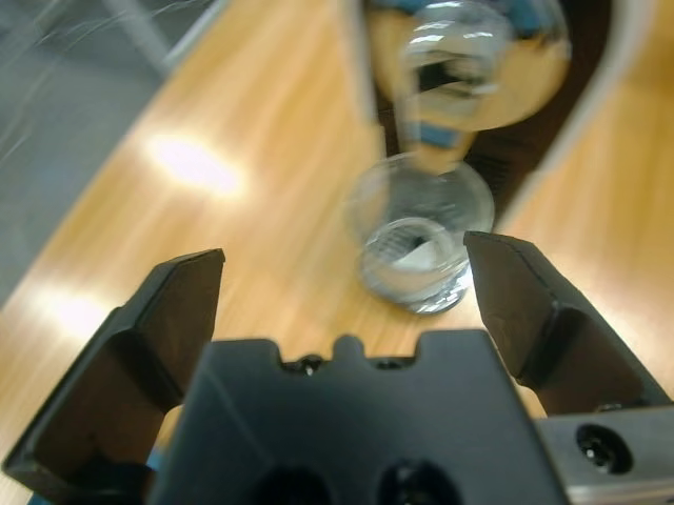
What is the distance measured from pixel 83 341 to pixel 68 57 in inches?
90.08

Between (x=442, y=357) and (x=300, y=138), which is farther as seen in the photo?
(x=300, y=138)

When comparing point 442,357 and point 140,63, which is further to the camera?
point 140,63

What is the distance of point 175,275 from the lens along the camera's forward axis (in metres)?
0.09

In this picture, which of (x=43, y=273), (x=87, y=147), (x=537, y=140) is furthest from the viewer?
(x=87, y=147)

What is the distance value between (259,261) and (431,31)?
22.7 centimetres

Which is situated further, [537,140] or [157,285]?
[537,140]

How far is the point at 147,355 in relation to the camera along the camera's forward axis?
75mm

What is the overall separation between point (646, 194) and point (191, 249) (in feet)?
1.33

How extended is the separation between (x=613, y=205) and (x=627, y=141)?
6.8 cm

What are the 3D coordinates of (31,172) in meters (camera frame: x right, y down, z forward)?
(-1.495, -0.482, 1.451)

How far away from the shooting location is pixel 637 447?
45 millimetres

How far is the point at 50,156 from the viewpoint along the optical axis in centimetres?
145.9

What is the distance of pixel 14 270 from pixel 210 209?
161.3cm

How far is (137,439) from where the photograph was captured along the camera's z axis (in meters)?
0.07

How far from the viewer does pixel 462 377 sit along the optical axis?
50 mm

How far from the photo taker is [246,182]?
1.048 feet

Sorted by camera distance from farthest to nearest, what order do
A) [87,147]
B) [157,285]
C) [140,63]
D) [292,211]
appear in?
[140,63] → [87,147] → [292,211] → [157,285]

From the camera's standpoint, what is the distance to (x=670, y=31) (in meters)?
0.30

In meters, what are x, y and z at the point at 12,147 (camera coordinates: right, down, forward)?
(-1.699, -0.640, 1.532)

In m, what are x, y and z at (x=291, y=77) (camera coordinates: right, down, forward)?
(-0.060, -0.221, 0.353)

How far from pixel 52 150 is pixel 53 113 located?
265 millimetres

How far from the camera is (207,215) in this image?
315 millimetres
